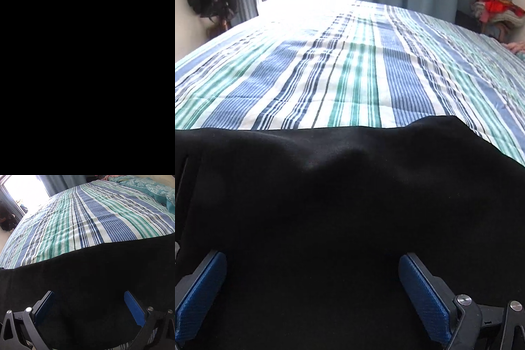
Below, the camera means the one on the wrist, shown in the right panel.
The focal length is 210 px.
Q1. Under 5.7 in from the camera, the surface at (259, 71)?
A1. No.

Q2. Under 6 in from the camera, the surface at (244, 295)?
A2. Yes.

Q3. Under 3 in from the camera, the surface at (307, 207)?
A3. No.

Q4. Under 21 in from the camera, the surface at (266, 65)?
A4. Yes.

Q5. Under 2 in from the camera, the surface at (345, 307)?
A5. No.

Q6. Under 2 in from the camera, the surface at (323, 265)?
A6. No.

